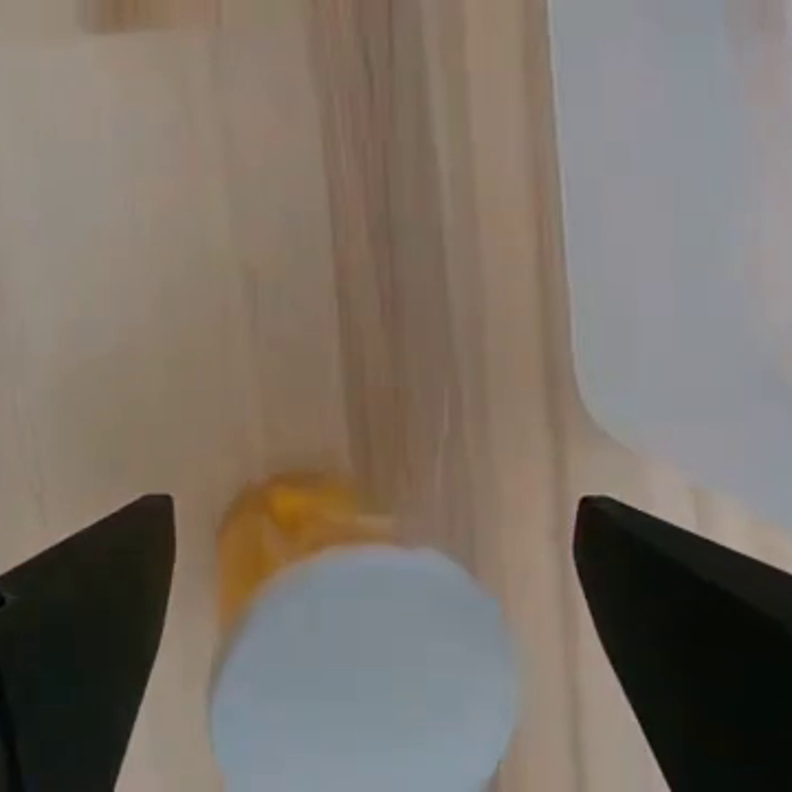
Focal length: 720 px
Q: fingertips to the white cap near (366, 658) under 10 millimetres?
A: Nope
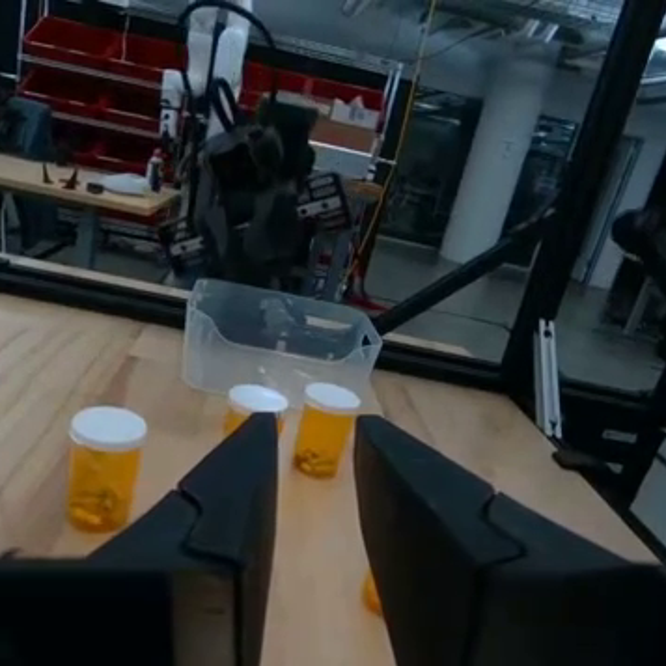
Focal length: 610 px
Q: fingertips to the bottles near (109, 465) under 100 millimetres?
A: Nope
